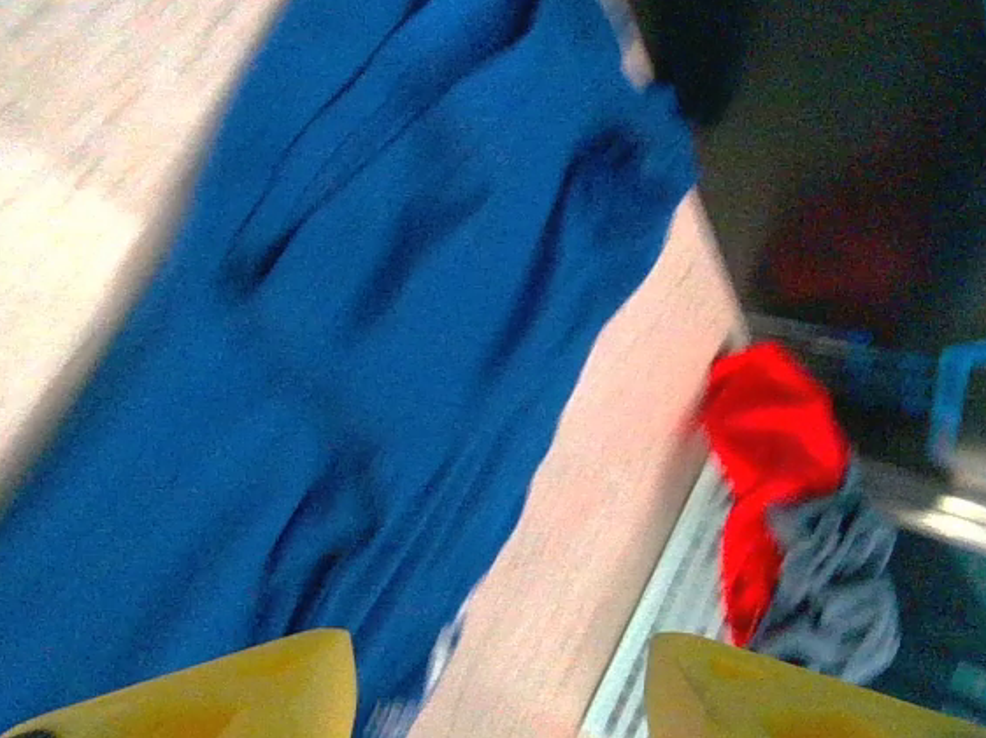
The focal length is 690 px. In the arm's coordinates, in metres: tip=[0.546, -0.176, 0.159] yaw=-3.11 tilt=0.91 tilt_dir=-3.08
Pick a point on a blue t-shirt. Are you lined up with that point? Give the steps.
Blue t-shirt: at (367, 346)
Spot straight below the gripper: (68, 401)
Error right in the picture ≈ 0.095 m
Error up in the picture ≈ -0.011 m (as if seen from straight overhead; perspective puts the point's pixel above the landing spot)
Picture right, in the arm's axes = (cos(yaw), sin(yaw)) = (cos(-3.11), sin(-3.11)) = (-1.000, -0.032)
Picture up, in the arm's axes = (-sin(yaw), cos(yaw)) = (0.032, -1.000)
Move = error right × picture right + error up × picture up = 0.095 × (-1.000, -0.032) + (-0.011) × (0.032, -1.000) = (-0.095, 0.008) m
New position = tip + move = (0.546, -0.176) + (-0.095, 0.008) = (0.451, -0.168) m
Distance to move = √((-0.095)² + 0.008²) = 0.095 m
Lined up (within 0.02 m)? 0.095 ≥ 0.02, so no
